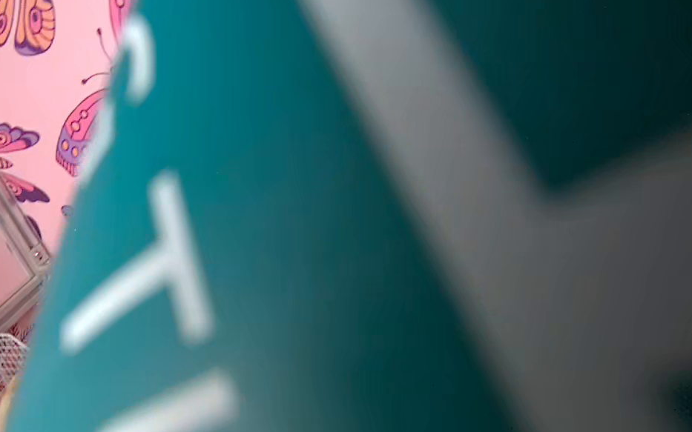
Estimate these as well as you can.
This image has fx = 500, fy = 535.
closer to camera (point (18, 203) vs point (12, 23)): Point (12, 23)
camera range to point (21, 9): 52cm
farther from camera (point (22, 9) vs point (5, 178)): Point (5, 178)
